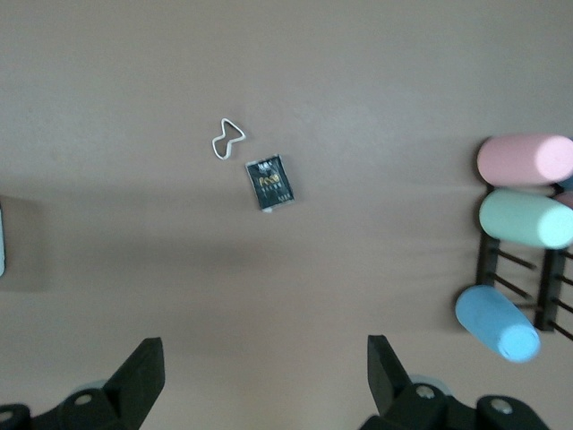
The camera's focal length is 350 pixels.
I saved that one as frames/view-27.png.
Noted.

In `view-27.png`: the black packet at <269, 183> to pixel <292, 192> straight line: 4.6 cm.
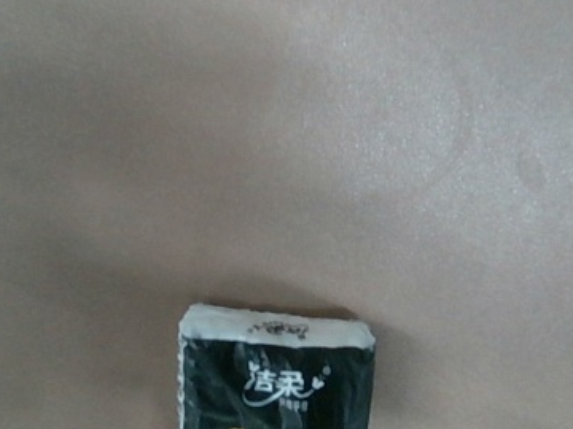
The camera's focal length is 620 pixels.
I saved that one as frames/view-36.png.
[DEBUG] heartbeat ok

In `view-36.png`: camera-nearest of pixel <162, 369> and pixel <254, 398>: Pixel <254, 398>.
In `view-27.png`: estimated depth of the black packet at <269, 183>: 51.4 cm.
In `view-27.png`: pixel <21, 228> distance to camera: 56.0 cm.
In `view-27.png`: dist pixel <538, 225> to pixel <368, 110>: 27.3 cm.
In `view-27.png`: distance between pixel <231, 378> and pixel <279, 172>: 36.4 cm.
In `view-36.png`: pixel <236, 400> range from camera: 15.5 cm.
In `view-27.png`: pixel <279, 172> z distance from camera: 51.1 cm.
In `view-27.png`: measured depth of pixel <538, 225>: 42.8 cm.
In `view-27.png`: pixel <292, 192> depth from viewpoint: 54.3 cm.
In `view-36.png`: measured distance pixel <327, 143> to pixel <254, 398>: 7.1 cm.
